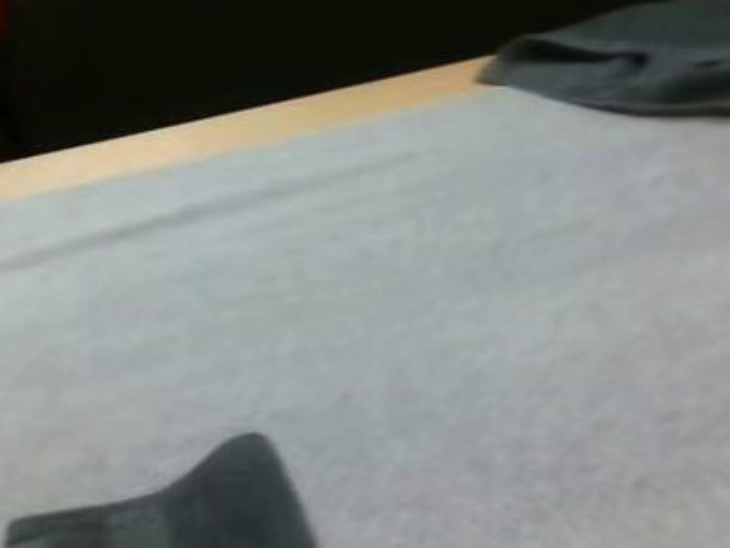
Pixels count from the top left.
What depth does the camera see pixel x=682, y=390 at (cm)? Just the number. 52.7
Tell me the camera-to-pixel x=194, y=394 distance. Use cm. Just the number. 57.8
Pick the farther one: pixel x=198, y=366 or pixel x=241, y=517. pixel x=198, y=366
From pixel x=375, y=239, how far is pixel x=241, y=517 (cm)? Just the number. 20.8
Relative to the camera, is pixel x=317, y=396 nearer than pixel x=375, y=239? Yes
